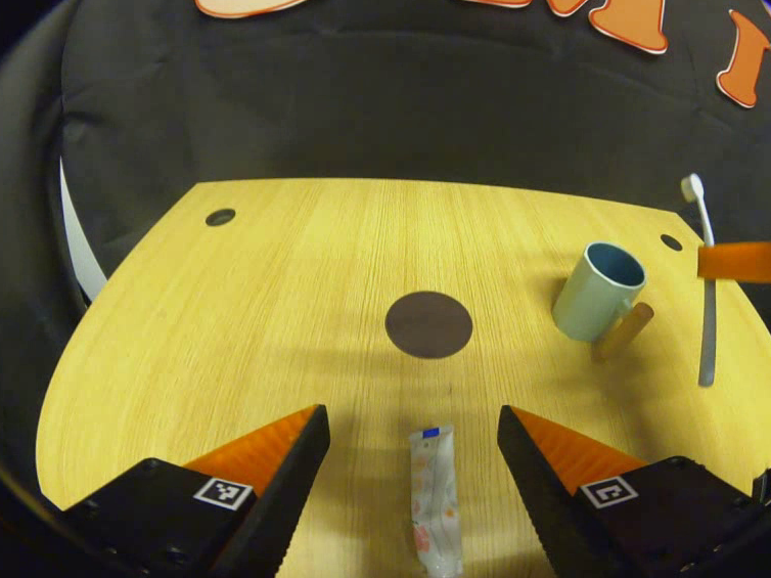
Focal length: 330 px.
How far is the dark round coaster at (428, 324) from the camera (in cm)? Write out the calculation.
Physical size ~ 8.3 cm
Edge pixels: (384, 324), (472, 324)
Size in pixels = 472 - 384 = 88 px
Depth = focal length * physical size / size in pixels = 330 * 8.3 / 88 = 31.1 cm
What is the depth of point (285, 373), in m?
0.252
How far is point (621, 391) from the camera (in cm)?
24.8
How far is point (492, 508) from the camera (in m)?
0.175
